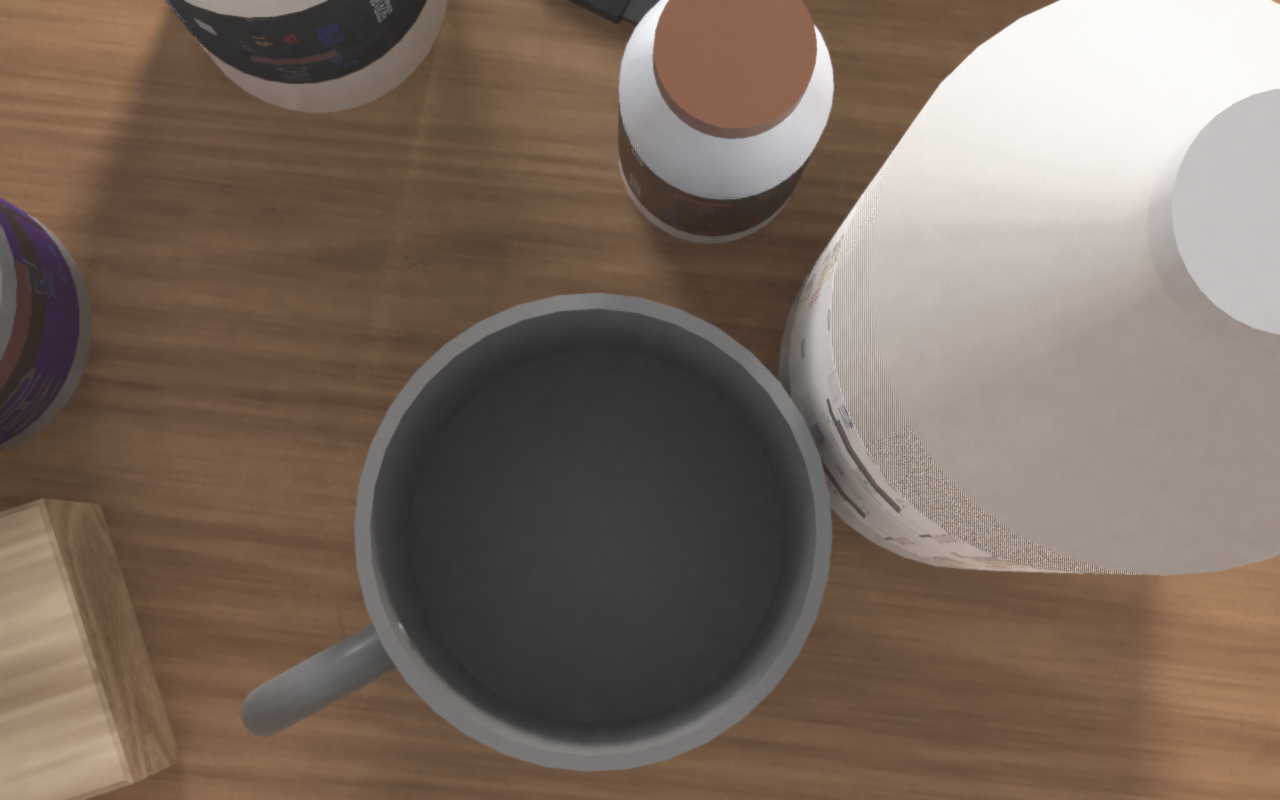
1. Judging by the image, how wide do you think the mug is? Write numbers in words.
Four inches.
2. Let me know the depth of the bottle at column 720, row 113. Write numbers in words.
Twenty inches.
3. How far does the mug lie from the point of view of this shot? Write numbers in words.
Twenty-five inches.
